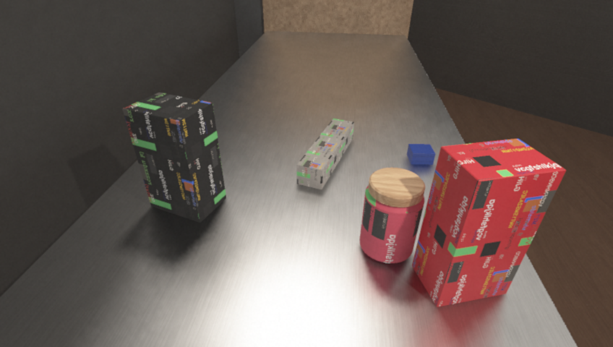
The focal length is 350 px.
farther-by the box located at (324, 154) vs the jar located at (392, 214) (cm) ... 20
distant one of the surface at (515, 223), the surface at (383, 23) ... surface at (383, 23)
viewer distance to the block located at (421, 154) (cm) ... 64
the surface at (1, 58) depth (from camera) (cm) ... 53
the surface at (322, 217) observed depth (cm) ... 52
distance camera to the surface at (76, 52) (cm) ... 67
